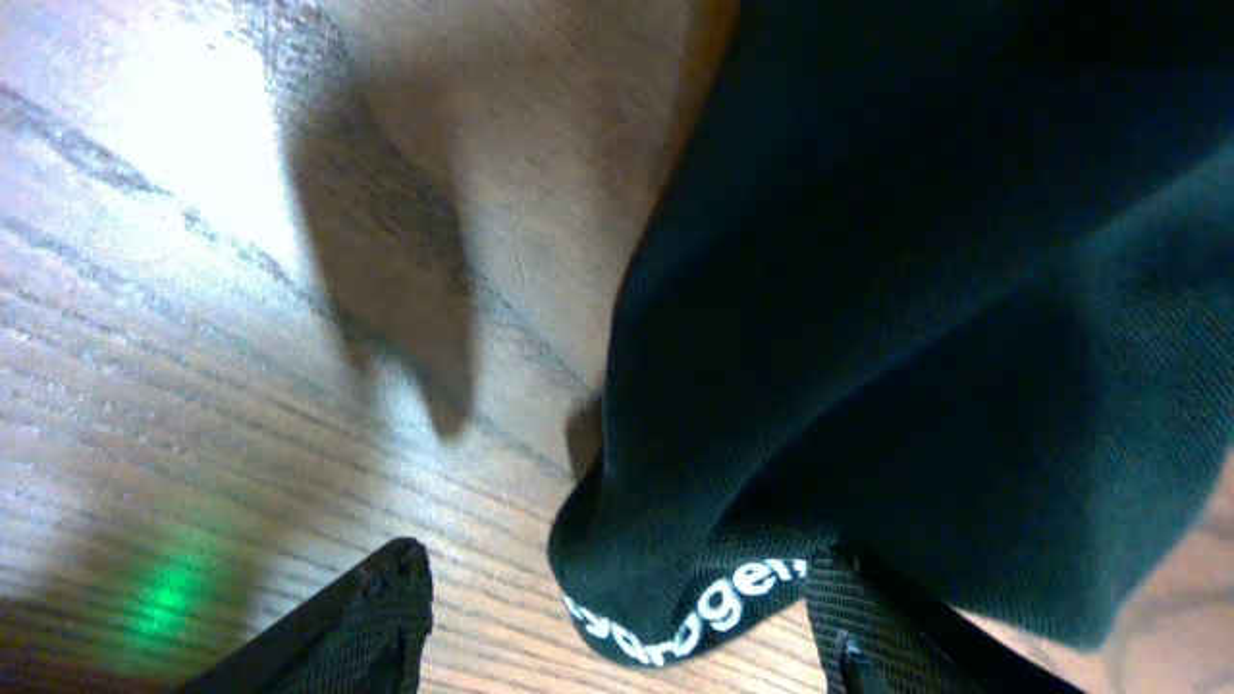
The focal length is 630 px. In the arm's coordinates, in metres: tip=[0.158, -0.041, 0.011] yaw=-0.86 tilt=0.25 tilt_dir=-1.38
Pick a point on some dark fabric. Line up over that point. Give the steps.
Dark fabric: at (918, 378)
Spot straight below the gripper: (615, 569)
Offset right in the picture ≈ 0.052 m
Offset up in the picture ≈ 0.022 m
Picture right, in the arm's axes = (cos(yaw), sin(yaw)) = (cos(-0.86), sin(-0.86)) = (0.652, -0.758)
Picture up, in the arm's axes = (-sin(yaw), cos(yaw)) = (0.758, 0.652)
Move = offset right * picture right + offset up * picture up = 0.052 * (0.652, -0.758) + 0.022 * (0.758, 0.652) = (0.051, -0.025) m
Target = tip + move = (0.158, -0.041) + (0.051, -0.025) = (0.209, -0.066) m
Distance to move = sqrt(0.051^2 + (-0.025)^2) = 0.057 m
Lined up to begin with (within 0.02 m)? 0.057 >= 0.02, so no
